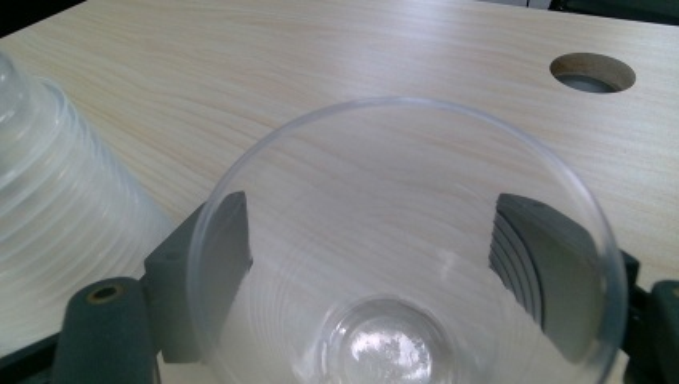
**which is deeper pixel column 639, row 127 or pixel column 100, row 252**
Pixel column 639, row 127

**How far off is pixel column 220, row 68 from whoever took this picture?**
11.4 inches

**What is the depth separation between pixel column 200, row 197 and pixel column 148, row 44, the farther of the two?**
5.6 inches

